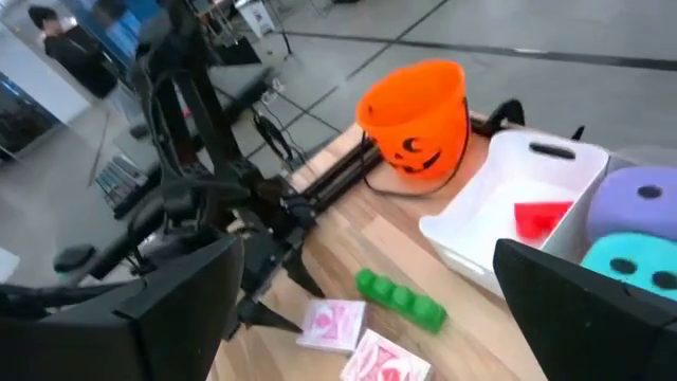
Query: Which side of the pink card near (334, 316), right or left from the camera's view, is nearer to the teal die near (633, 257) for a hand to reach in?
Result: Right.
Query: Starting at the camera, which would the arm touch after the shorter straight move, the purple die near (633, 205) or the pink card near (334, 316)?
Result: The purple die.
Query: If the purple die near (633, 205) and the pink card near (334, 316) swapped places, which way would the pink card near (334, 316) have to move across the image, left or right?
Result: Right.
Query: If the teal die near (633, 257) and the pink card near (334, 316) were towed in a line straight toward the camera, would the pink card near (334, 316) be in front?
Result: No.
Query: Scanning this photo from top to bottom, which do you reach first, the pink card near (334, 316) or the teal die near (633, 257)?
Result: The teal die.
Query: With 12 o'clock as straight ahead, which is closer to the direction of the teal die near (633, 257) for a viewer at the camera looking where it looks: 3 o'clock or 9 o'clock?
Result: 3 o'clock.
